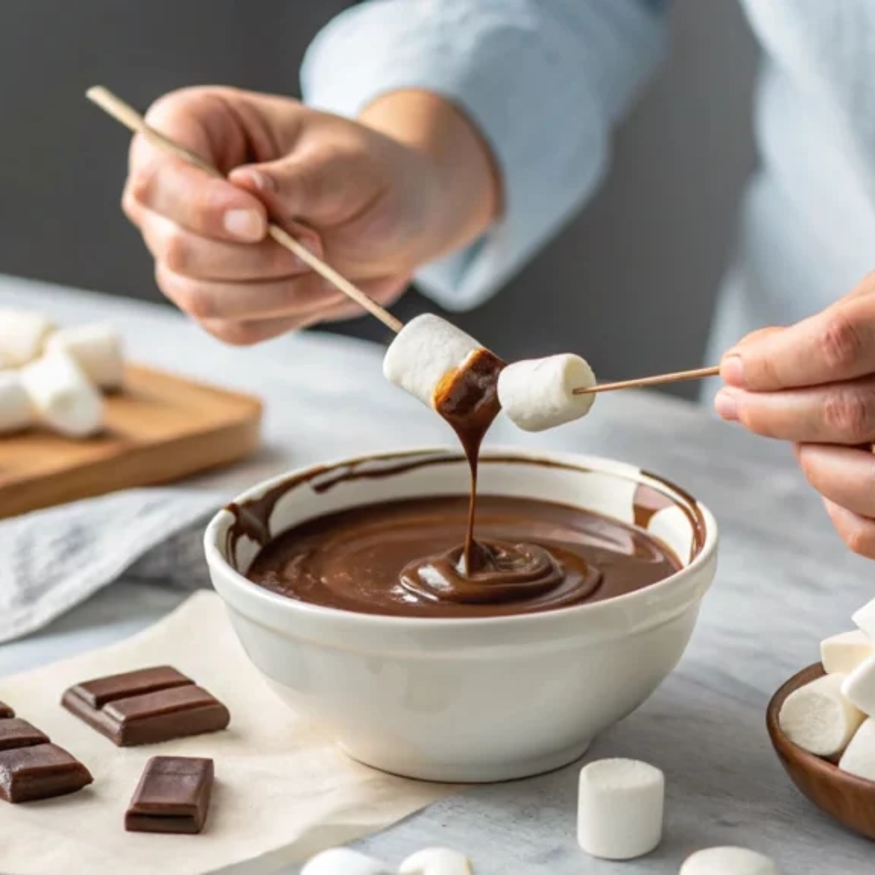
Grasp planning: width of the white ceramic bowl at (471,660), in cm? 14.8 cm.
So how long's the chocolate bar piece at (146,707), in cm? 5.7 cm.
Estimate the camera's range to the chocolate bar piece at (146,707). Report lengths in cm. 88.8 cm.
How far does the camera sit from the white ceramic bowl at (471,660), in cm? 80.8 cm.
